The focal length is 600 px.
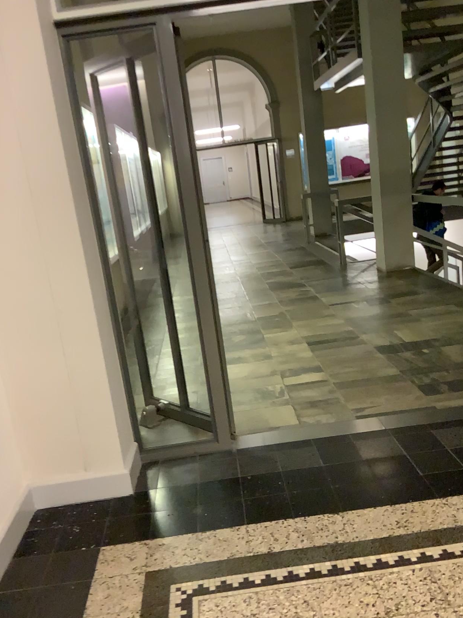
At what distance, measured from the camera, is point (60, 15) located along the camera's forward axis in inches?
100

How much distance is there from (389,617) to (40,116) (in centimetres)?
226

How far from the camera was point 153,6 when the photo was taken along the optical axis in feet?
8.61

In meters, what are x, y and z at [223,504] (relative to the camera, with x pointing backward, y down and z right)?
(-2.62, 0.86, -0.04)

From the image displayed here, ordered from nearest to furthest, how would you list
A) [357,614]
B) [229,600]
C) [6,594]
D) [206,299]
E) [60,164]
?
[357,614] < [229,600] < [6,594] < [60,164] < [206,299]

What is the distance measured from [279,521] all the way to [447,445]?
97 cm

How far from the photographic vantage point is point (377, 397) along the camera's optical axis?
355 cm

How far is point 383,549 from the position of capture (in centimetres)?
219

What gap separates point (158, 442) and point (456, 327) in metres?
2.60

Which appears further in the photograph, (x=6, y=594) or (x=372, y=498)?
(x=372, y=498)

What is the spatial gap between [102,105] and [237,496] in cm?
225

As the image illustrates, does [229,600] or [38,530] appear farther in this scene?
[38,530]

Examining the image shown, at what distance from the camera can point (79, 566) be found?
7.60 ft

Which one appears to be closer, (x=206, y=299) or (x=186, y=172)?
(x=186, y=172)

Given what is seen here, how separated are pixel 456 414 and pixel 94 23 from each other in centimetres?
263

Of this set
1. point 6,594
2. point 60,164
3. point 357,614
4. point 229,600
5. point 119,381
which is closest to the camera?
point 357,614

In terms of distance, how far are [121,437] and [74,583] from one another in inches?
28.3

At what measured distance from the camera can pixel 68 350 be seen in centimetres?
269

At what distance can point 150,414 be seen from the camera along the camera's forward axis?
3.65m

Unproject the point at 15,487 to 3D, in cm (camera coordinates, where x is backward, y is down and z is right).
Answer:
(-263, 79, -96)

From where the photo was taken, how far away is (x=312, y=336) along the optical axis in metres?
4.94

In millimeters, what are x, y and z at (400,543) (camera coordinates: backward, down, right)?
(-2205, 869, 625)

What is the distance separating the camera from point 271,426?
11.0 ft
